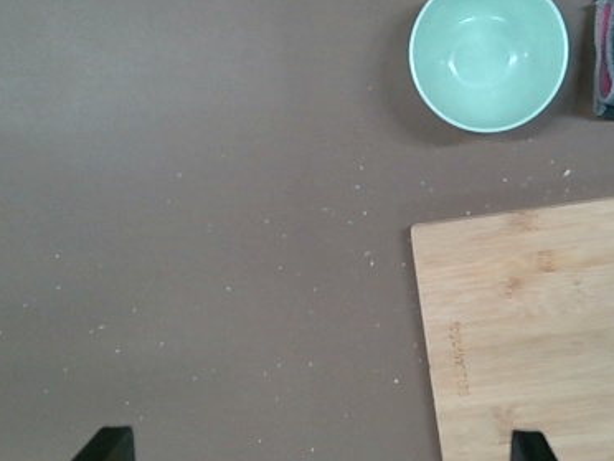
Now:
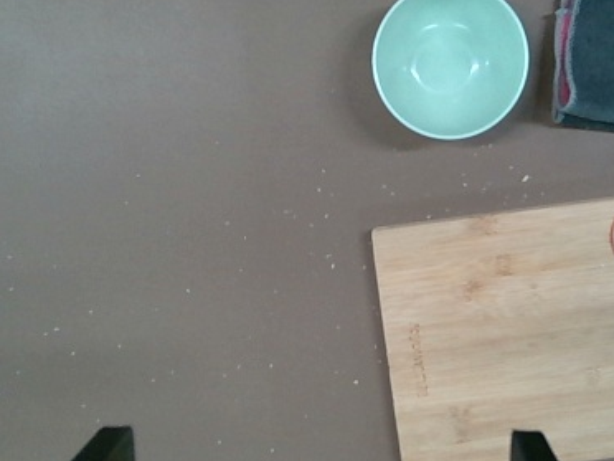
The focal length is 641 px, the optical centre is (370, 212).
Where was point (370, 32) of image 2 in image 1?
[407, 27]
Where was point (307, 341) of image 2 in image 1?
[347, 339]
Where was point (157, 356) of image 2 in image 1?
[199, 354]
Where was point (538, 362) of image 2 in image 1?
[583, 361]
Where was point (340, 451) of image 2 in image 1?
[381, 452]
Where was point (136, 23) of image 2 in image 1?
[177, 26]
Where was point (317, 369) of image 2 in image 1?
[357, 368]
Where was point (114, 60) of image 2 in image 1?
[156, 62]
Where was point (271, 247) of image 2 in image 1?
[310, 244]
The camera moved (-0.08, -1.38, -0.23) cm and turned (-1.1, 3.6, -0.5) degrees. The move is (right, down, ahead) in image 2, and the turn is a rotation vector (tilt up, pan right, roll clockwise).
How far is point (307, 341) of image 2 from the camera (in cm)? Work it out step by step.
In image 1: (347, 339)
Lens distortion: small
Corrected for the turn = (347, 339) rotated by (1.1, -3.6, 0.5) degrees = (306, 326)
Disparity in y = 326 - 341 = -15 px
Pixels from centre = 326 - 212 = 114 px
Depth = (focal length * move down - pixels from centre * move ahead) / disparity = (641 * (-1.38) - 114 * (-0.23)) / (-15) = (-884.58 - (-26.22)) / (-15) = -858.36 / (-15) = 57.2 cm
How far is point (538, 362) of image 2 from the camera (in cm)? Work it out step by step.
In image 1: (583, 361)
Lens distortion: small
Corrected for the turn = (583, 361) rotated by (1.1, -3.6, 0.5) degrees = (537, 347)
Disparity in y = 347 - 362 = -15 px
Pixels from centre = 347 - 212 = 135 px
Depth = (focal length * move down - pixels from centre * move ahead) / disparity = (641 * (-1.38) - 135 * (-0.23)) / (-15) = (-884.58 - (-31.05)) / (-15) = -853.53 / (-15) = 56.9 cm
